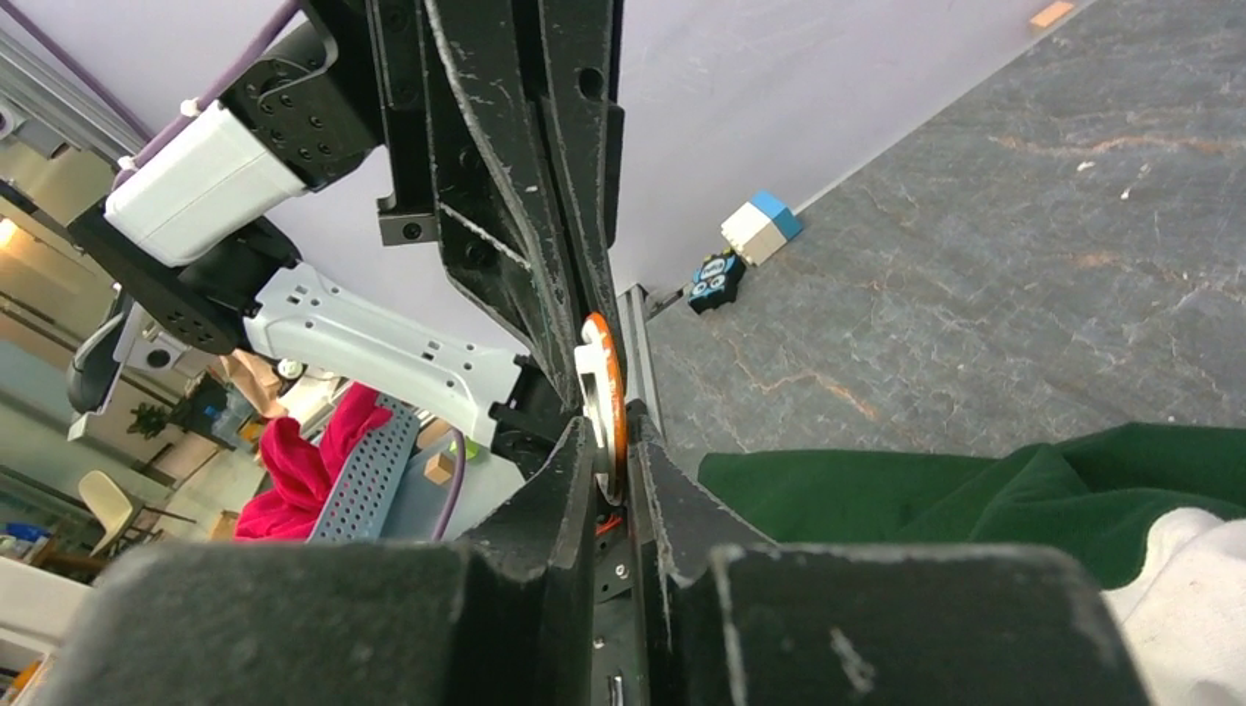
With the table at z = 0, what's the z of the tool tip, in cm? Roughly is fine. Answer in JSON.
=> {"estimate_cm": 27}
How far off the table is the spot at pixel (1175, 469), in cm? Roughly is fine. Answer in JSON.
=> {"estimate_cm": 4}
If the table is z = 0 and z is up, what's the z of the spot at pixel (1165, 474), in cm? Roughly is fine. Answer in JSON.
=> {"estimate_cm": 3}
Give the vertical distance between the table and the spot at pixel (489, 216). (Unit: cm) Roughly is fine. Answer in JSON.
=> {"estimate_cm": 31}
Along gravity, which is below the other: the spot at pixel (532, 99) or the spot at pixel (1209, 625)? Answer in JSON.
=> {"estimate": "spot at pixel (1209, 625)"}
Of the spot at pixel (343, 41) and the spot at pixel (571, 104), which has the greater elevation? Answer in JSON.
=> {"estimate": "spot at pixel (343, 41)"}
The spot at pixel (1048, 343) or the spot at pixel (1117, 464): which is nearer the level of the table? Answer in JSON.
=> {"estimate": "spot at pixel (1048, 343)"}
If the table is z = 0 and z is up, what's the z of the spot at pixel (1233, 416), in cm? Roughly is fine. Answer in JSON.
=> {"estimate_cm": 0}
